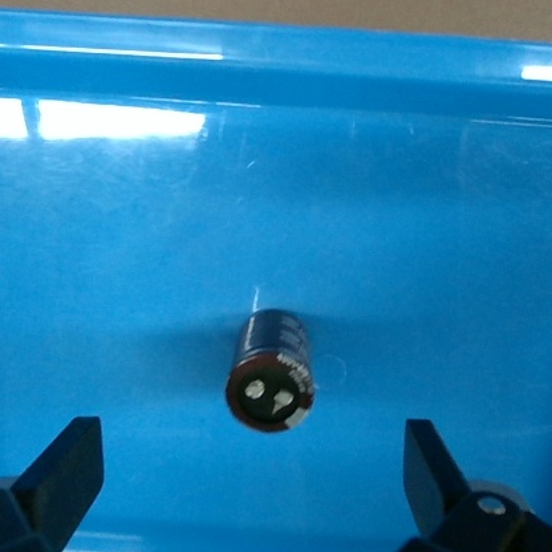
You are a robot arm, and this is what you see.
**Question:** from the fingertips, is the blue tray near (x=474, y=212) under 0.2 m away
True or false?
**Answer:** true

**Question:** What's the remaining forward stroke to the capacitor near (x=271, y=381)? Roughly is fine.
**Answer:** 1 cm

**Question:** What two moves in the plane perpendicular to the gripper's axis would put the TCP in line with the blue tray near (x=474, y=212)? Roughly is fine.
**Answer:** right: 9 cm and up: 8 cm

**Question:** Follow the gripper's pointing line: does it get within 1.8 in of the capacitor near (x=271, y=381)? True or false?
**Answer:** true

